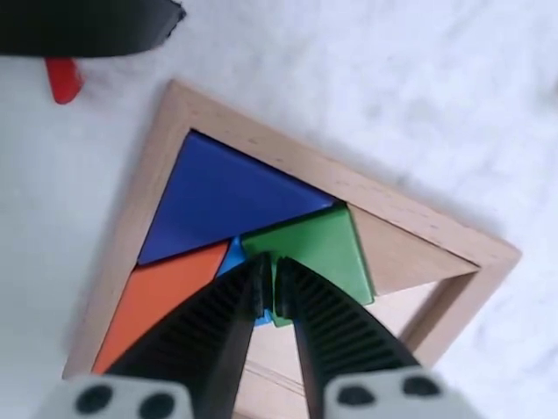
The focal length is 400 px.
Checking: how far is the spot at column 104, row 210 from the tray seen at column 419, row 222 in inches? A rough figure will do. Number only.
4

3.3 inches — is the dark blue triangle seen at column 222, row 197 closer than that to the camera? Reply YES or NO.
NO

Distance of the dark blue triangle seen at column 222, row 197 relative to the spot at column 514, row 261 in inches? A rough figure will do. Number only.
4

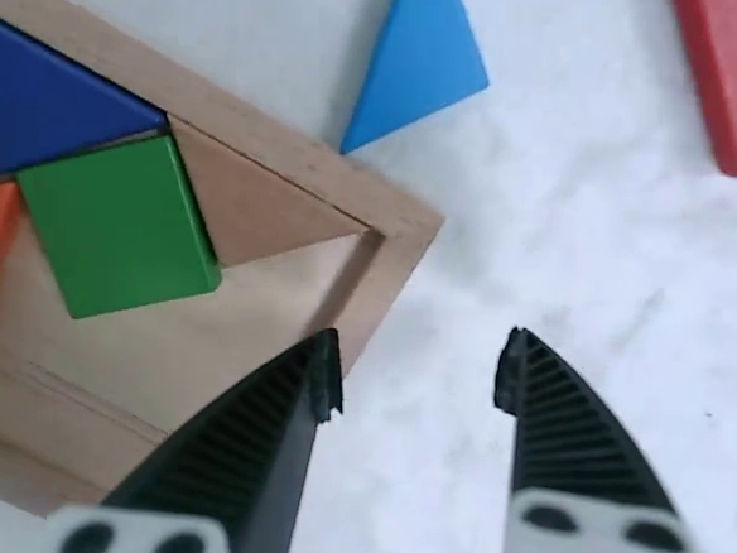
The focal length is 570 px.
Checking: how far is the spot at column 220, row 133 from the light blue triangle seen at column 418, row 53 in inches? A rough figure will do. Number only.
2

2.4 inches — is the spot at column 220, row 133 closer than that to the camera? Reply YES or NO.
NO

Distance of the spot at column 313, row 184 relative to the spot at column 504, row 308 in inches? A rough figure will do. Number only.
2

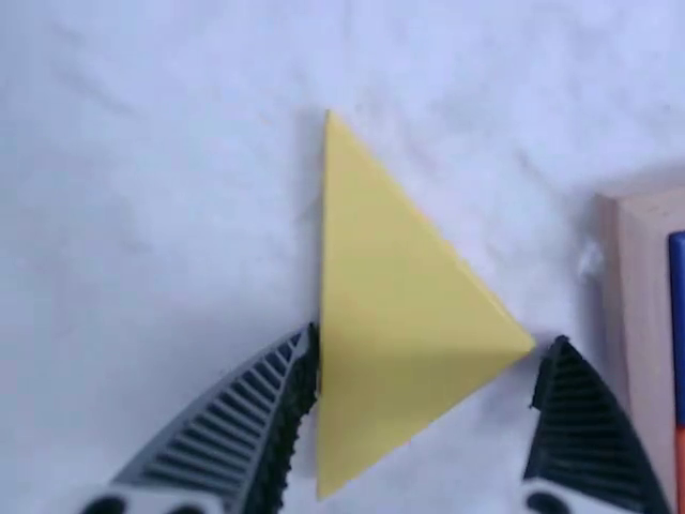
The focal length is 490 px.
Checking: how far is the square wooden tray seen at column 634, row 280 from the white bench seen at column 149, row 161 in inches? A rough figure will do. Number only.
4

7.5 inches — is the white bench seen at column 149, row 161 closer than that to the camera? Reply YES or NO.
YES

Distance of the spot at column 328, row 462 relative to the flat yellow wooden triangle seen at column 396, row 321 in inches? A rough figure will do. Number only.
2

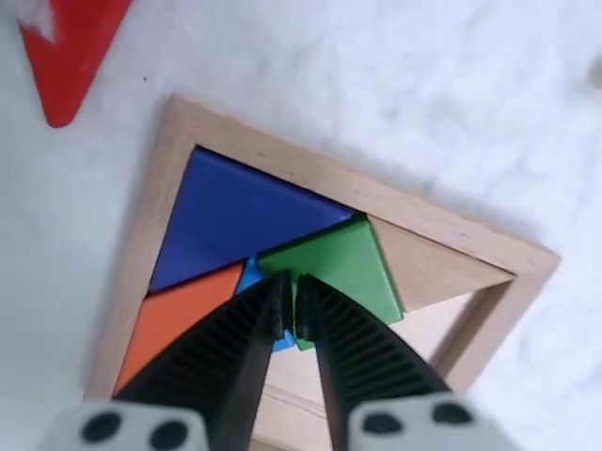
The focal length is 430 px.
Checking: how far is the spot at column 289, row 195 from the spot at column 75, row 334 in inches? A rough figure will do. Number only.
4

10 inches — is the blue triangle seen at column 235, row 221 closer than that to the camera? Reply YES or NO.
YES

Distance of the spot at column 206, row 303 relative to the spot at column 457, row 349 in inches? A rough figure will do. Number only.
3

